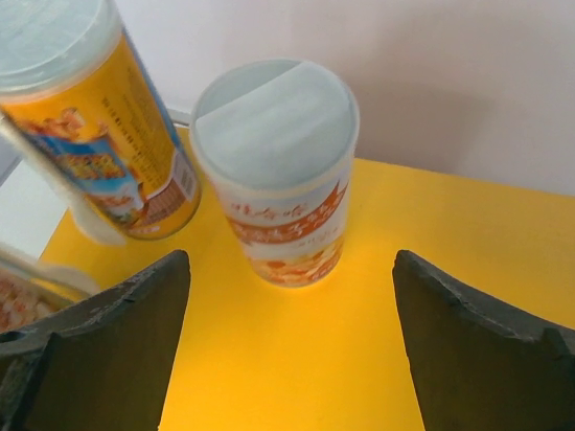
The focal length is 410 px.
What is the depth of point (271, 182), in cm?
14.8
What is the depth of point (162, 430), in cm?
21.8
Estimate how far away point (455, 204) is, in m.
0.27
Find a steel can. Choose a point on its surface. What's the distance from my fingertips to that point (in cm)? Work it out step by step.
Where the fingertips would meet: pixel (290, 257), depth ≈ 14.9 cm
Steel can: pixel (45, 46), depth ≈ 15.0 cm
Forward = object depth − fingertip depth = 15.0 − 14.9 = 0.1 cm
Right of the fingertips ≈ -9.1 cm
Down from the fingertips ≈ -7.8 cm
Total distance = √(forward² + right² + down²) = √(0.1² + (-9.1)² + (-7.8)²) = 12.0 cm
